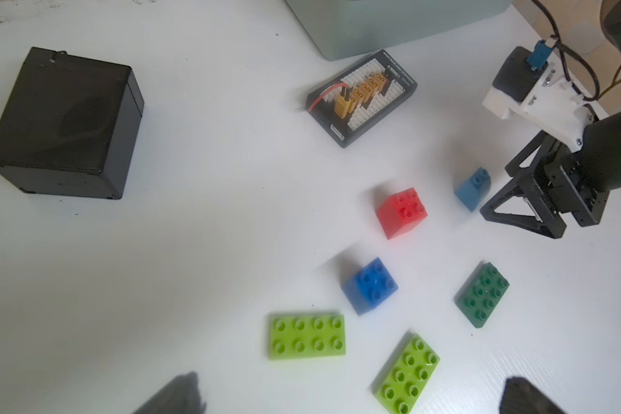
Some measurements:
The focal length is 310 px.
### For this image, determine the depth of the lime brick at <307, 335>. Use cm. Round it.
About 26cm

